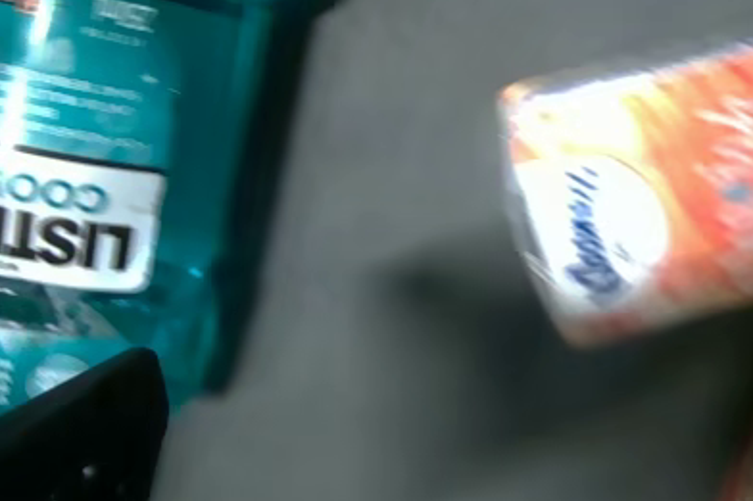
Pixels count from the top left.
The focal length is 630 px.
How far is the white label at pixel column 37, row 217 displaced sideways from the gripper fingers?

Maybe 78 millimeters left.

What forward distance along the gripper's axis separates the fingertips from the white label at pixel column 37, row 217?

Close to 28 millimeters.

